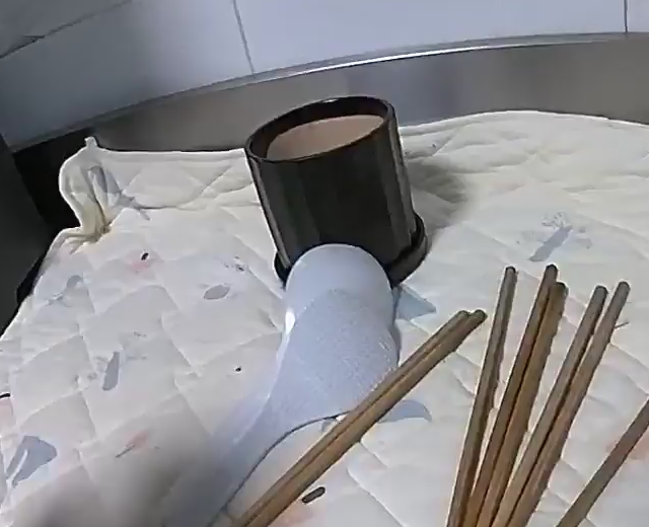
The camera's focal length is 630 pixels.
1. Distance of pixel (183, 142) from the lens?
approximately 59.7 centimetres
2. Range to pixel (302, 126)?
approximately 46.1 centimetres
3. the depth at pixel (429, 405)?
approximately 32.8 centimetres
